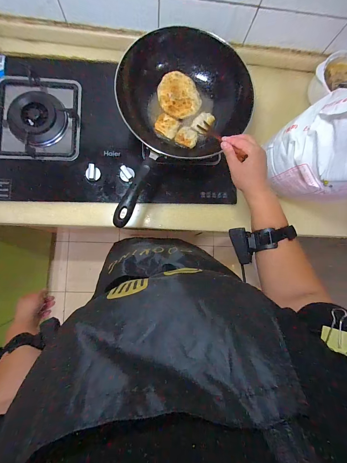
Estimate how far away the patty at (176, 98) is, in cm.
57.8
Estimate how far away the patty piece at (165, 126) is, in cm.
56.7
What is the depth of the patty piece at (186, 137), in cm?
57.2
